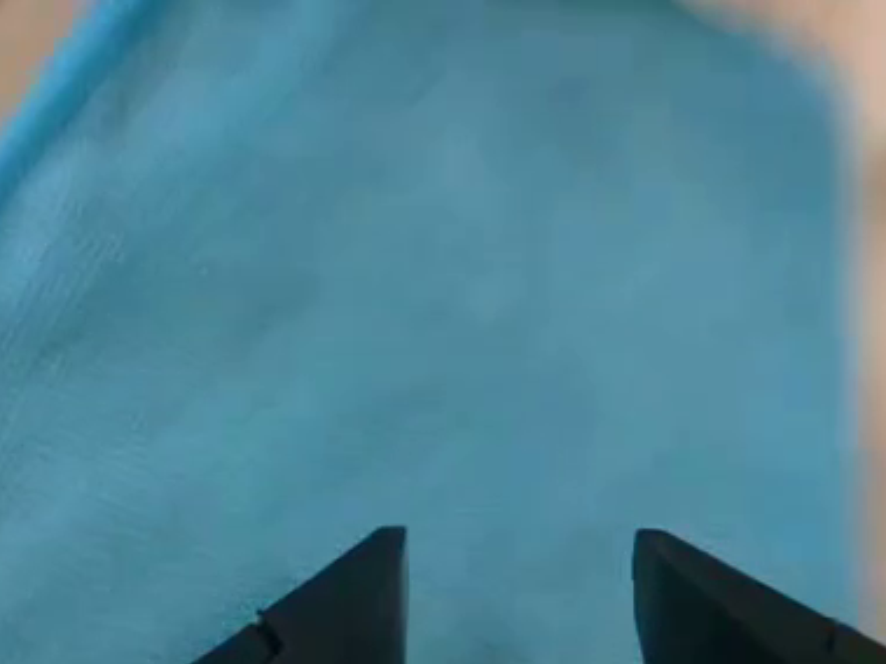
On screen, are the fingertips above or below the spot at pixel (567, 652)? Above
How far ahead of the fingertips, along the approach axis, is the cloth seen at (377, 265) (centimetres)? 6
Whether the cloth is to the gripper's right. No
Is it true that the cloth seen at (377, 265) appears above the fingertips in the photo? Yes
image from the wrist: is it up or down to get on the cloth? up
